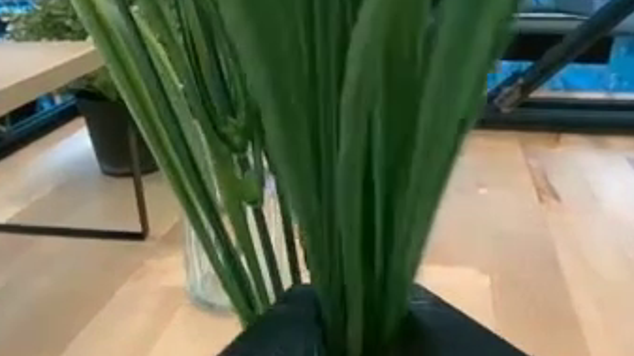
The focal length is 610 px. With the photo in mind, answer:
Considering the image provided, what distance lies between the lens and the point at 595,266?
42.5 cm

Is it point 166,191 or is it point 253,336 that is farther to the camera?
point 166,191

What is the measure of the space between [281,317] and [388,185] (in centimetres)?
2.5

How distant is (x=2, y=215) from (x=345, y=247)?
1.628 ft

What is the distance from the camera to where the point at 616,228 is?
1.576 feet

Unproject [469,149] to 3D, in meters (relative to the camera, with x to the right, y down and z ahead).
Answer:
(0.158, -0.029, 0.650)

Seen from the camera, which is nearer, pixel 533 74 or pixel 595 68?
pixel 533 74

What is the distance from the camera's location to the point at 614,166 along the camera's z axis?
0.600 metres

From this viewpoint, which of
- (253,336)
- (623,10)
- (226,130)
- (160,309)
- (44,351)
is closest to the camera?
(253,336)

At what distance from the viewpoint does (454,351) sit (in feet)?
0.253

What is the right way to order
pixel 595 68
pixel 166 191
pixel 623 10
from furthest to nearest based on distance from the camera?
pixel 595 68
pixel 623 10
pixel 166 191

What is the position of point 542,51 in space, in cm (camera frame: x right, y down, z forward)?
(35.1, -19.6, 98.1)

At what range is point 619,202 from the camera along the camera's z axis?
1.723 feet

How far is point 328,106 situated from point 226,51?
0.022 m

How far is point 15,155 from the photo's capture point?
642mm

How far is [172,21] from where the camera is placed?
4.03 inches

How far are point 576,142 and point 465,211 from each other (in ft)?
0.758

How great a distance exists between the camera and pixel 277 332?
8.2 cm

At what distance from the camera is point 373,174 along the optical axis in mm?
90

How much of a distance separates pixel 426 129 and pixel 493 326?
0.303m

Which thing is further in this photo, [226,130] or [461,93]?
[226,130]

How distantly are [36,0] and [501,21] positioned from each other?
50.1 cm

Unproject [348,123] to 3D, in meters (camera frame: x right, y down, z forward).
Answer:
(0.004, -0.008, 0.088)
